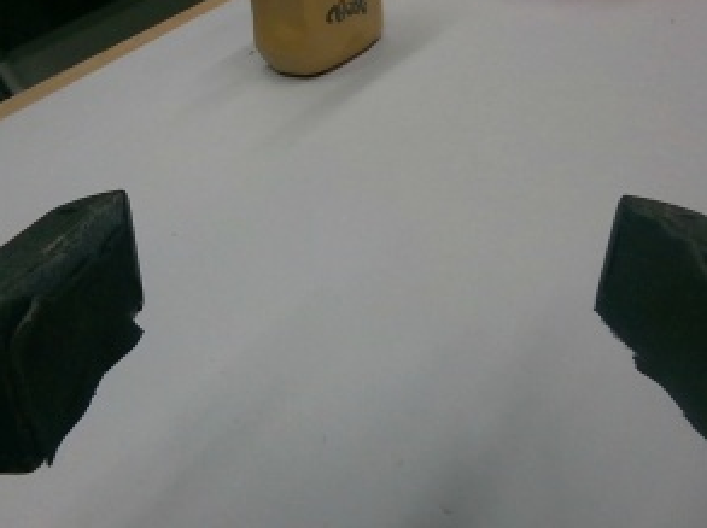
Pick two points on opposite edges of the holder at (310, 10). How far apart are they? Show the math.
True size ≈ 8.2 cm
Opposite edges: (252, 13), (382, 13)
Apparent size = 382 - 252 = 130 px
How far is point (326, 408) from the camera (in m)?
0.16
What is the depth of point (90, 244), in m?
0.08
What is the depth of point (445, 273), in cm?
18.9
